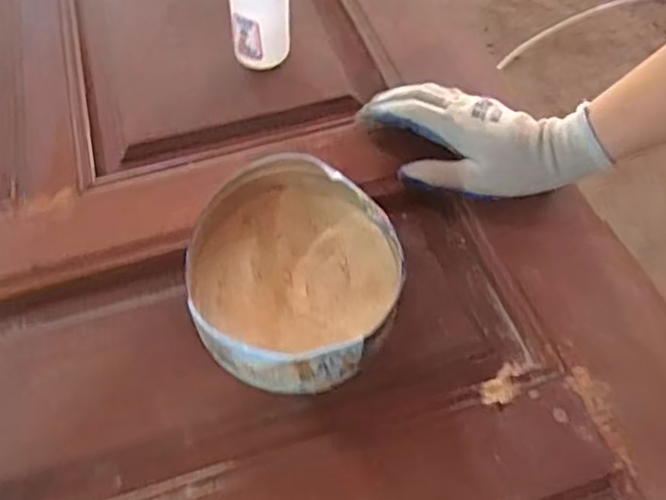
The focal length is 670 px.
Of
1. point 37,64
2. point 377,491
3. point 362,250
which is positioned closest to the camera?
point 377,491

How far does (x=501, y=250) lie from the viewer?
1.728 feet

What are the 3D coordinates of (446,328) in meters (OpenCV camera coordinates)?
(0.078, 0.051, 0.506)

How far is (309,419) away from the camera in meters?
0.466

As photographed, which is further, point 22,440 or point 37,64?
point 37,64

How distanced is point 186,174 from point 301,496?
26.2cm

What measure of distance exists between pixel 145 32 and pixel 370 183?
296 mm

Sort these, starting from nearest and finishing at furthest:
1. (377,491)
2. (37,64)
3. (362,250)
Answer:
(377,491) → (362,250) → (37,64)

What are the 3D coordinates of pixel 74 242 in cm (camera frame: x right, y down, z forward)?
(-20.4, -0.8, 51.5)

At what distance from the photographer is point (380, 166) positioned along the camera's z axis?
553 mm

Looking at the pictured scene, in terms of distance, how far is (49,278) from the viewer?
0.500 meters

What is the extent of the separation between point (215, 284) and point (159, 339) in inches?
2.19

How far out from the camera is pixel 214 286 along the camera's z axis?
19.66 inches

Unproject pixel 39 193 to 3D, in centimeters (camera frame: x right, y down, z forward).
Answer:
(-24.6, -4.8, 54.0)

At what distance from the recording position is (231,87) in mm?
611

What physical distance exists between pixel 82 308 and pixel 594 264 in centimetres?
38.5

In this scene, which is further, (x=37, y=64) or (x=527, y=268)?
(x=37, y=64)

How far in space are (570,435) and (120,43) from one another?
525 millimetres

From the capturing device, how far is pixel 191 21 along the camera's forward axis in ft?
2.153

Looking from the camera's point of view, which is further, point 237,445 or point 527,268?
point 527,268

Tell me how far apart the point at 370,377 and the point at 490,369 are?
0.280 feet

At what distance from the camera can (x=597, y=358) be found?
492mm

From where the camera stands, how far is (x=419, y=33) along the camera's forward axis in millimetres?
1666
